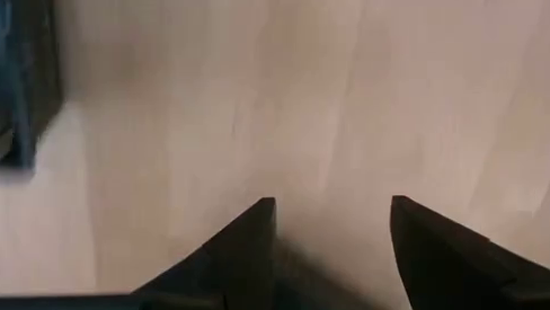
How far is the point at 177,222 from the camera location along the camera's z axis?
0.207 m

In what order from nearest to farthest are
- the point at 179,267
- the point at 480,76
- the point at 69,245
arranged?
the point at 179,267 → the point at 480,76 → the point at 69,245

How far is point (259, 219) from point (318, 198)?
116 millimetres

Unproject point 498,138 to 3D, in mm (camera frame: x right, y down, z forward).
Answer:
(121, -9, 189)

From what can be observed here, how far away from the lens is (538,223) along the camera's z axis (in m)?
0.208

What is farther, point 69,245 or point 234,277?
point 69,245

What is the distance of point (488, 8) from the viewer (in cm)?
16.5

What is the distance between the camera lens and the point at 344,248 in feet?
0.697

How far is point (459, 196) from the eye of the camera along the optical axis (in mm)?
202

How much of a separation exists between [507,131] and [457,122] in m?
0.030

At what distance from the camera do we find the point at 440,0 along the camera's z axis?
164 millimetres

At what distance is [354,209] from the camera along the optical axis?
0.204 meters

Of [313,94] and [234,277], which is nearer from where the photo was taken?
[234,277]

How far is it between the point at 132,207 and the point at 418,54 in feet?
0.555

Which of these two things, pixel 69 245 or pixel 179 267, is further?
pixel 69 245

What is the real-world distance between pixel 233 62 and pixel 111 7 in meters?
0.058

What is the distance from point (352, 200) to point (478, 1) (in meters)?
0.117

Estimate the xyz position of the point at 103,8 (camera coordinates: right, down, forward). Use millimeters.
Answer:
(-76, -65, 167)

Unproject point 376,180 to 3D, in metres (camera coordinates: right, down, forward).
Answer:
(0.057, 0.014, 0.198)

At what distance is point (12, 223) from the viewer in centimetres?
21.0

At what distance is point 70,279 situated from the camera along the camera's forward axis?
22.0 cm

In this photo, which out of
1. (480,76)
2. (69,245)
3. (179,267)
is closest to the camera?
(179,267)

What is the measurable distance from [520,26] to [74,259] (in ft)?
0.878
